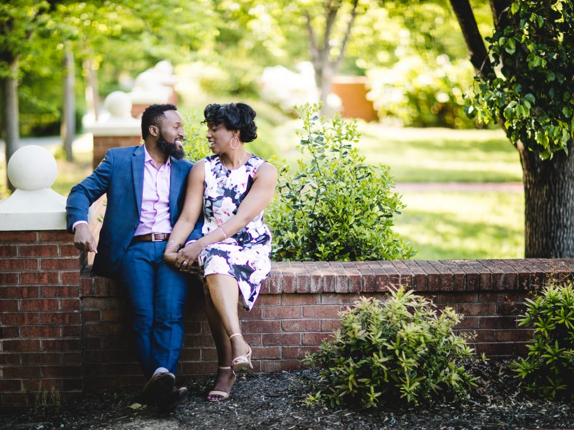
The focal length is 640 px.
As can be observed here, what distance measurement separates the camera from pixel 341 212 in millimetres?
4523

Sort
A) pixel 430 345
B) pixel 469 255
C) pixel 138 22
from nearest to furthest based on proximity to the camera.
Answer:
pixel 430 345 → pixel 469 255 → pixel 138 22

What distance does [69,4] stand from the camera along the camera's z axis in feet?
29.4

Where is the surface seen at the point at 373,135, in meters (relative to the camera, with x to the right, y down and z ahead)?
(2.87, -2.65, 21.36)

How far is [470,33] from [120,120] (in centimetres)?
413

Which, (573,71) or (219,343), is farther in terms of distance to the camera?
(573,71)

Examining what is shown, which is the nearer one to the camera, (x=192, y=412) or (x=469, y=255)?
(x=192, y=412)

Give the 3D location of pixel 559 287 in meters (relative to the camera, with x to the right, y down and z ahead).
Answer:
(1.53, 0.41, 3.61)

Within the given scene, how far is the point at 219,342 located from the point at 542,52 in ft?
9.17

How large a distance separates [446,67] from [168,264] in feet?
60.0

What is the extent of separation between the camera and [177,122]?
4.02 meters

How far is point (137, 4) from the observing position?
9.52 meters

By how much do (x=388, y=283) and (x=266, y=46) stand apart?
19.9 meters

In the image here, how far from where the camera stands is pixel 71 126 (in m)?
15.3

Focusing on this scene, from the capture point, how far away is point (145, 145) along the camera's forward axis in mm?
4021

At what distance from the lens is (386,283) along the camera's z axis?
388 cm

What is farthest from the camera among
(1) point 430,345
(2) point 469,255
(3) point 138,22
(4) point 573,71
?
(3) point 138,22

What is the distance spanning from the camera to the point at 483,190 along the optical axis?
1189 centimetres

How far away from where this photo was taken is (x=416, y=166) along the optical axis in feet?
48.1

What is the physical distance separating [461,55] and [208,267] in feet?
62.9

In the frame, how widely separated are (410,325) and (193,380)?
1.42 m

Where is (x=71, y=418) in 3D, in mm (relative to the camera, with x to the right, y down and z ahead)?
(-1197, 1136, 3580)
